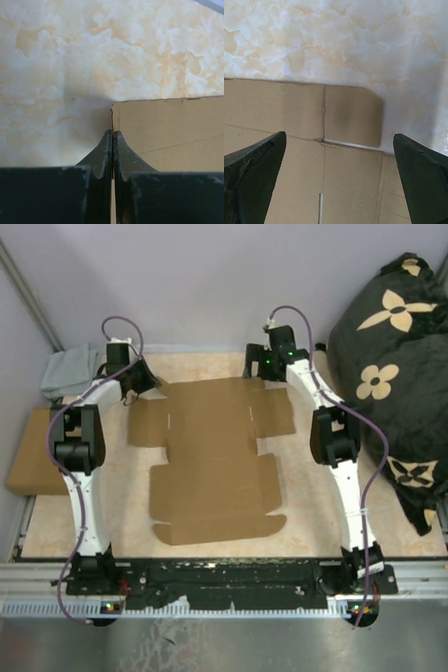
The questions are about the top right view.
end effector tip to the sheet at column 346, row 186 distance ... 73 mm
